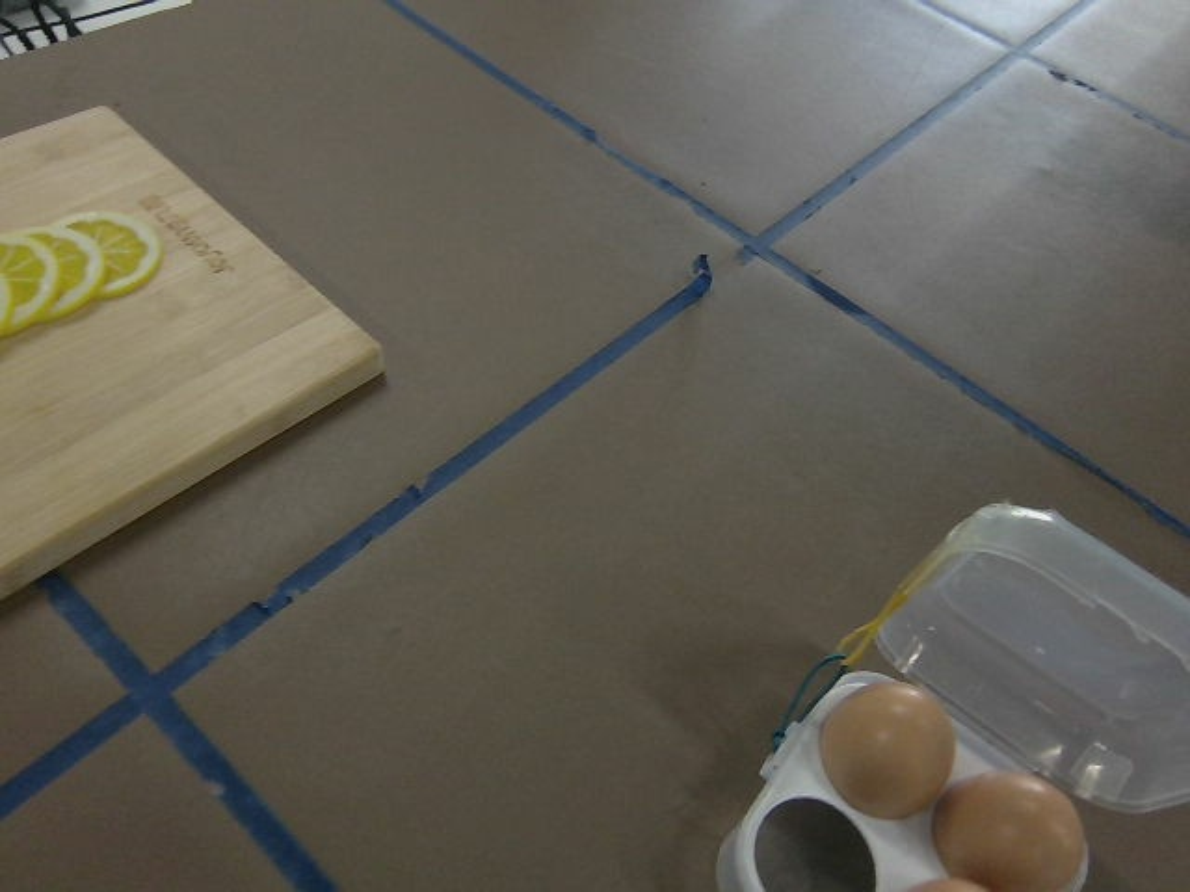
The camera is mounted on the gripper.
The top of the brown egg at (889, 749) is 6.1 centimeters above the tabletop.
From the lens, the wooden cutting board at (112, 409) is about 36.3 centimeters away.
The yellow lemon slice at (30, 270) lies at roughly 39.4 centimeters from the camera.
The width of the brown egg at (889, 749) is 4.4 centimeters.
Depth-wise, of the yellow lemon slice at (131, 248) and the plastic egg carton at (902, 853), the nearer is the plastic egg carton.
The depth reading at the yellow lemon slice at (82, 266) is 40.1 centimeters.
